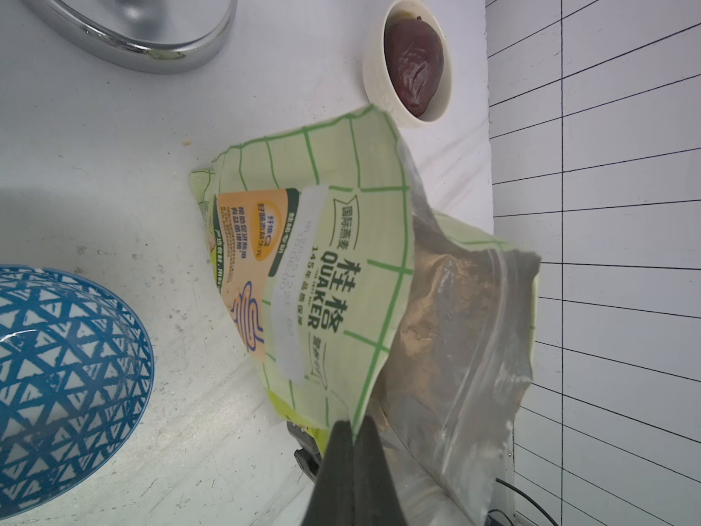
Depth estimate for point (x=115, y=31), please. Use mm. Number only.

181

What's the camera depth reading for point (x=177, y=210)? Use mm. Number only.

225

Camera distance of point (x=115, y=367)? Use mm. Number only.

189

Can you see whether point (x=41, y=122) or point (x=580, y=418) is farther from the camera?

point (x=580, y=418)

